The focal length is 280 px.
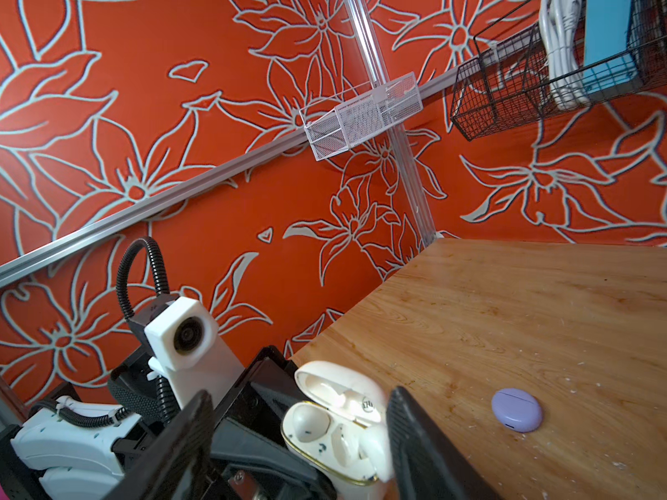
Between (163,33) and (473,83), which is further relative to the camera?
(473,83)

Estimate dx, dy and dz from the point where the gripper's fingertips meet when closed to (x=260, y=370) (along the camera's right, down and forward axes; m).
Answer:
(-0.040, 0.032, 0.101)

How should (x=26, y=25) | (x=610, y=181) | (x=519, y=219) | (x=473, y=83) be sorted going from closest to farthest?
(x=26, y=25) < (x=610, y=181) < (x=473, y=83) < (x=519, y=219)

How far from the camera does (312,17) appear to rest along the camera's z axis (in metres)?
0.698

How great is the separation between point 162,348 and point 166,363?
1.1 cm

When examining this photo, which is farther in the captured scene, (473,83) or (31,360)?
(473,83)

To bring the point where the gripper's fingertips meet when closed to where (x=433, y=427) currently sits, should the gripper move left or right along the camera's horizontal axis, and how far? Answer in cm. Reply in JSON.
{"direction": "right", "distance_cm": 3.8}

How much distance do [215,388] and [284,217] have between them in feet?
1.734

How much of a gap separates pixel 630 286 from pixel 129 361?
0.682m

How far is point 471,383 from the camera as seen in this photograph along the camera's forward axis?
1.444ft

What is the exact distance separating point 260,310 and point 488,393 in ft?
1.533

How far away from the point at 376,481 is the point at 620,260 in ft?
2.116

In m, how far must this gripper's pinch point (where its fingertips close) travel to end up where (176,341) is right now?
0.103

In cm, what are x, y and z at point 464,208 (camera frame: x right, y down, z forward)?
(35.6, -10.9, 82.5)

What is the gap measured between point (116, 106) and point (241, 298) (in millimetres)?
443

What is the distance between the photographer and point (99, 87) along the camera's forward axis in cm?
47.0

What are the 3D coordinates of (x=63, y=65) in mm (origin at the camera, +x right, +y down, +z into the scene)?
(-485, -311, 440)

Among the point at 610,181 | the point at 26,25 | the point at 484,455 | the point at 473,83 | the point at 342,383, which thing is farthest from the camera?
the point at 473,83

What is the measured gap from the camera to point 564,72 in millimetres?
438

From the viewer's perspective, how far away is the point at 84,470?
0.309 m

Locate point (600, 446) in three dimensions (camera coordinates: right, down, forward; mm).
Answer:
(270, 189, 330)

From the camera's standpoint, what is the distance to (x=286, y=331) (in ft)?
2.336

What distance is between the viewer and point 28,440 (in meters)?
0.298

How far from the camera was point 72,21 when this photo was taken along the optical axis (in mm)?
442

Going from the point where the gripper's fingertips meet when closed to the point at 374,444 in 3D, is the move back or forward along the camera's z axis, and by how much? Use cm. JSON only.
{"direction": "forward", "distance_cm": 3.0}

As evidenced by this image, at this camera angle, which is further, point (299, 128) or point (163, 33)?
point (299, 128)

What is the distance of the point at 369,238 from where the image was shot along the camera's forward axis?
0.847m
